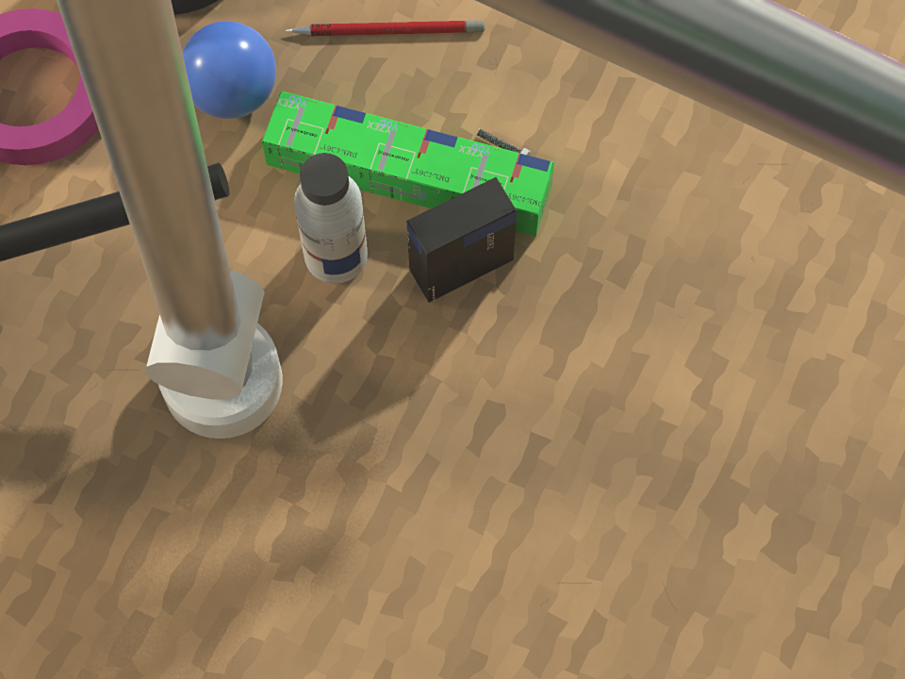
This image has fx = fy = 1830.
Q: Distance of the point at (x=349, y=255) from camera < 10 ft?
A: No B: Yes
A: B
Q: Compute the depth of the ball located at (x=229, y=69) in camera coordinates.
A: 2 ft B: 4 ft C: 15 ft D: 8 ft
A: B
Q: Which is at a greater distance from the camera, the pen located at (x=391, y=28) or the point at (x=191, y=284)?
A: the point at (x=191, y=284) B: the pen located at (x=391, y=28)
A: B
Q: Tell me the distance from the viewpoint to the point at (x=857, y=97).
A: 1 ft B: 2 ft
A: B
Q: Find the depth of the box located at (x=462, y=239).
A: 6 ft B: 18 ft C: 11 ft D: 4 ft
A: D
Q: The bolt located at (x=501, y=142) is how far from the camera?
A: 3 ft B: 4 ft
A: B
